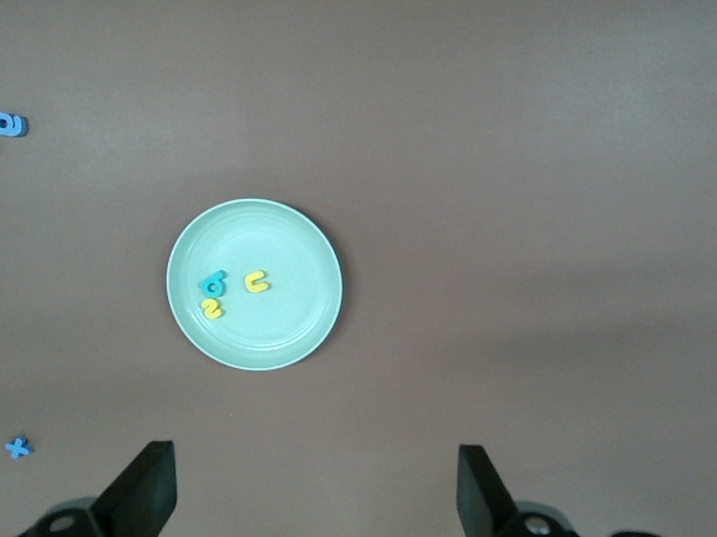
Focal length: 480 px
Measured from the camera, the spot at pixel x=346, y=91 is 0.527 meters away.
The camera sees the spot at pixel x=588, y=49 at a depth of 0.517 meters.
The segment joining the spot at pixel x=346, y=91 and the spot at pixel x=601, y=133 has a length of 0.284 meters.
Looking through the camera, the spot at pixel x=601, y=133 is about 0.532 meters away.
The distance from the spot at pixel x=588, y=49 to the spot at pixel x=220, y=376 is 0.558 meters.
